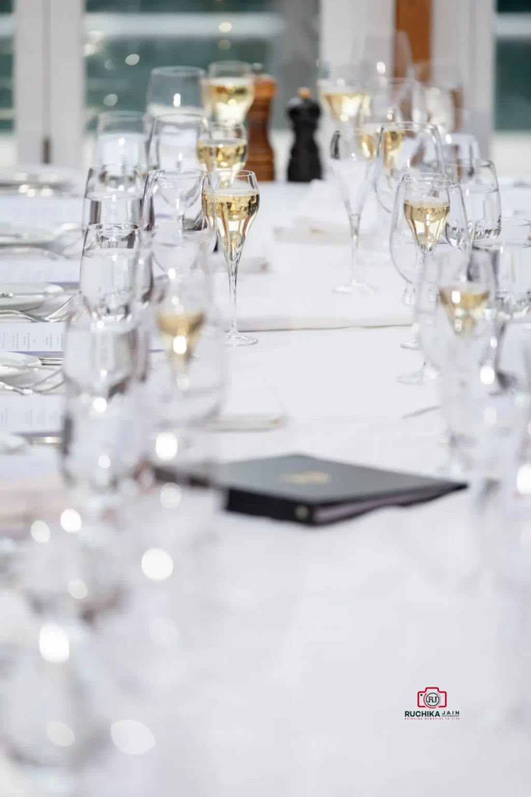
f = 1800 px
**Question:** From end to end, how long is the wooden pepper mill at pixel x=260, y=127?
**Answer:** 0.21 m.

**Question:** Could you estimate how far the black pepper grinder at pixel x=304, y=139 is from the camera?
**Answer:** 3.23 m.

**Question:** camera to the tall stemmed glass at pixel x=428, y=230 distance pls
**Answer:** 2.02 m.

**Question:** Judging by the image, how wide do you think the water glass at pixel x=113, y=195 is?
**Answer:** 0.08 m.

**Question:** At what distance from the camera does the black leather menu folder at pixel x=320, y=488 appear?
**Answer:** 1.59 m.

**Question:** Whats the length of the tall stemmed glass at pixel x=428, y=230
**Answer:** 0.23 m.

